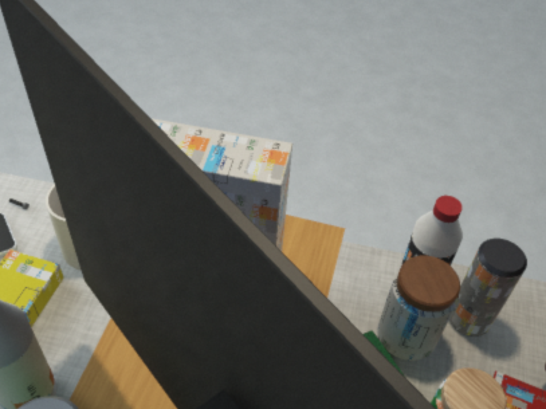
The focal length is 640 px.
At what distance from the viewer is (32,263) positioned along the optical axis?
30.75 inches

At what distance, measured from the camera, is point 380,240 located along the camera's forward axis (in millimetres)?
1843

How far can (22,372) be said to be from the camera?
0.620m

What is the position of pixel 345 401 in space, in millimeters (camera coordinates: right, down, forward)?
(31, 85, 274)

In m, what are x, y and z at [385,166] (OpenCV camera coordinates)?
(0.360, -0.120, 2.046)

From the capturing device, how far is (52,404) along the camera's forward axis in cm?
58.1

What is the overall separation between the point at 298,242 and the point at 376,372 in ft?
2.043

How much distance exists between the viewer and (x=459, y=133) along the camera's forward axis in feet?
7.122

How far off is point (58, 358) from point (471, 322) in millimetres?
484

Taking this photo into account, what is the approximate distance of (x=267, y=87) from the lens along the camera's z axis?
2.282 metres

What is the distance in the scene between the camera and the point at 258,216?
67.2 cm

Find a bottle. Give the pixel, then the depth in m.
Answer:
(3,347), 0.583 m

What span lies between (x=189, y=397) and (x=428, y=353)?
1.095ft

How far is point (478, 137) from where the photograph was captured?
216.2 centimetres

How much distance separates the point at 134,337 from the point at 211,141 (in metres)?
0.213
